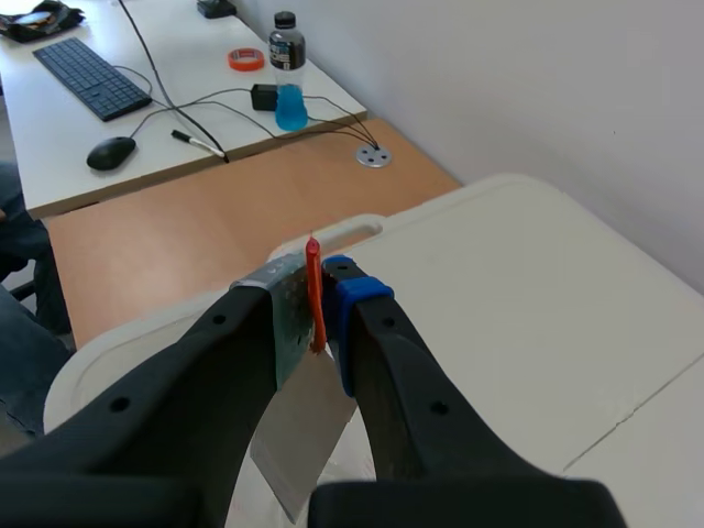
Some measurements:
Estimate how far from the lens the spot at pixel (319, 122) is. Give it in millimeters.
930 millimeters
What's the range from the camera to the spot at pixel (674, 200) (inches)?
20.9 inches
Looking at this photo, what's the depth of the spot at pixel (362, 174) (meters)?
0.841 meters
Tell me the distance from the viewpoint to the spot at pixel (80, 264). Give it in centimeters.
66.1 centimeters
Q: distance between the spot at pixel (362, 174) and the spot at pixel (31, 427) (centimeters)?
94.8 centimeters
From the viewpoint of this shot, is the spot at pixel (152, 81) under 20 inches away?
no
